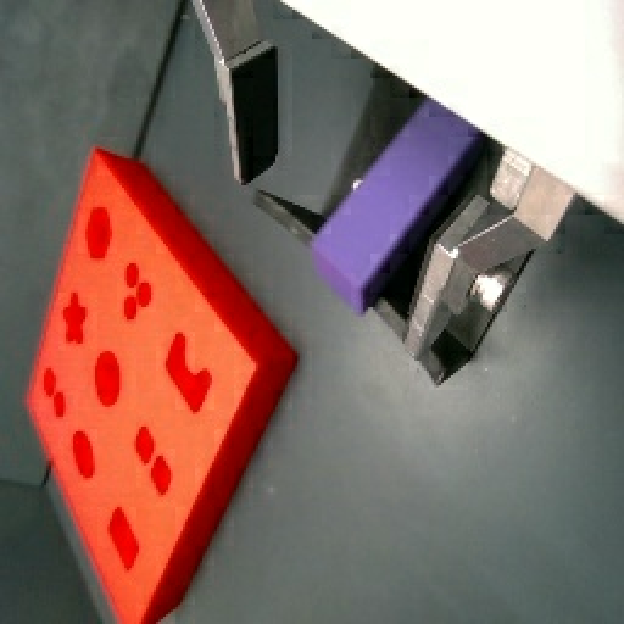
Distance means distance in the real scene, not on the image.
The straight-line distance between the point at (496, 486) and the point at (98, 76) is four hundred one millimetres.
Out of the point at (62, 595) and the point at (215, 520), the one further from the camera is the point at (62, 595).
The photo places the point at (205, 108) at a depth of three hundred thirty-two millimetres.
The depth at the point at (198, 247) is three hundred sixteen millimetres.
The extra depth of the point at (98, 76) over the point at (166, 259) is sixty millimetres.
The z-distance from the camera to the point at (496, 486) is two hundred fourteen millimetres.
